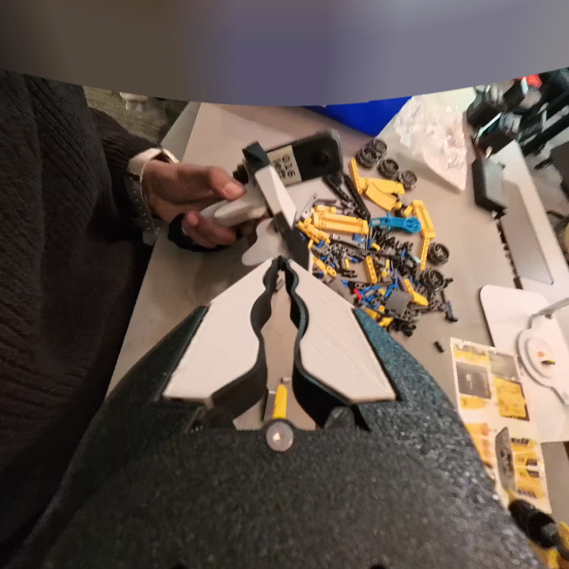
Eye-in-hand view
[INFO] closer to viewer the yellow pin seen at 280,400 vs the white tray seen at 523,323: the yellow pin
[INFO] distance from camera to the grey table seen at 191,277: 270 millimetres
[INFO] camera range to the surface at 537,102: 1839 millimetres
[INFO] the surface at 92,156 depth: 193 millimetres
